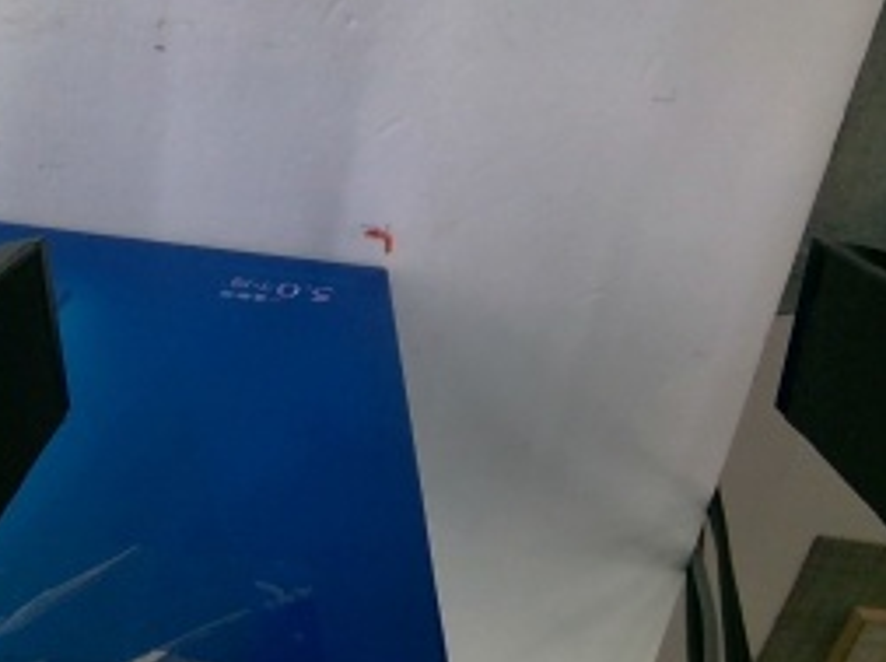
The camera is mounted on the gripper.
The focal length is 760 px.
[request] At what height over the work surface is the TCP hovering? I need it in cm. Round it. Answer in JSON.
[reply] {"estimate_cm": 14}
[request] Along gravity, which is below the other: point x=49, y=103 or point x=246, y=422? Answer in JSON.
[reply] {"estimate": "point x=49, y=103"}
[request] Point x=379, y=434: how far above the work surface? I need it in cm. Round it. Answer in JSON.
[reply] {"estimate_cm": 10}
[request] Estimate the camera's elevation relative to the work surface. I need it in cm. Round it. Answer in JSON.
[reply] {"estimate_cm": 24}
